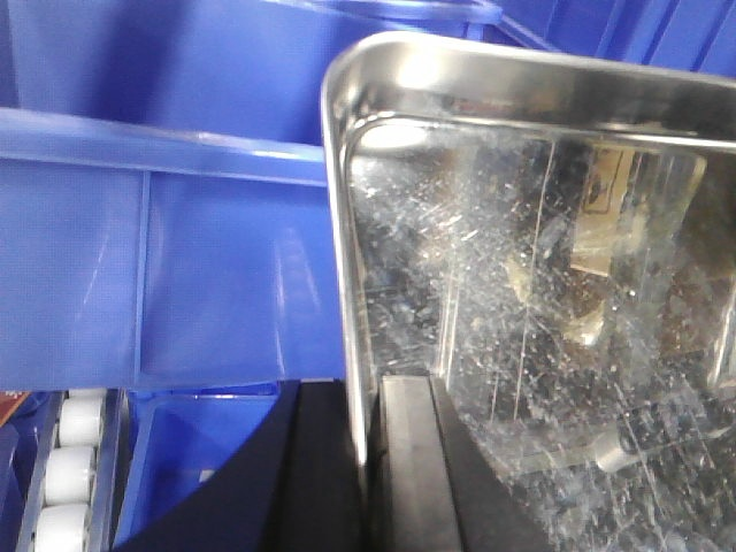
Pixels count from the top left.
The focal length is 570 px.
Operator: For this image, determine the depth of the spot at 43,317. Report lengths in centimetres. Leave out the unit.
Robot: 29.2
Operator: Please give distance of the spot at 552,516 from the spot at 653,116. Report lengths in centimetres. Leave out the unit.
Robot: 16.0
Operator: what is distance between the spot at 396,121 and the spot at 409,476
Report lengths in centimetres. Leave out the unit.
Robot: 14.8
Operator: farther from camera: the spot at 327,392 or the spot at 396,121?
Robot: spot at 396,121
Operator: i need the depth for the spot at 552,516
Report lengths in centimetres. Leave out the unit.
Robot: 17.5
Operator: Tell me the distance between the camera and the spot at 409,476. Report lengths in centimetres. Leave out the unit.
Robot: 8.3
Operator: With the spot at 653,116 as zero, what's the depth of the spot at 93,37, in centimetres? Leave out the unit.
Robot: 27.0
